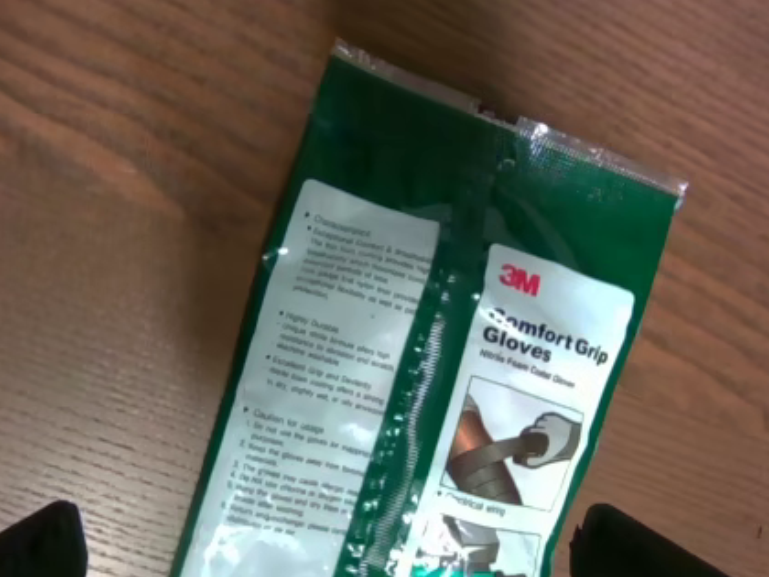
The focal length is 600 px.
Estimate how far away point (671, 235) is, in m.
0.23
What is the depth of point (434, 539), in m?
0.20
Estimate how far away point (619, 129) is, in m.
0.23
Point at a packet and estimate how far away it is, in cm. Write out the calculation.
Location: (469, 233)
Endpoints: (239, 347), (589, 462)
Apparent span = sqrt((589 - 239)^2 + (462 - 347)^2) = 368 px
True span: about 13.5 cm
Depth = focal length * true span / apparent span = 600 * 13.5 / 368 = 22.0 cm
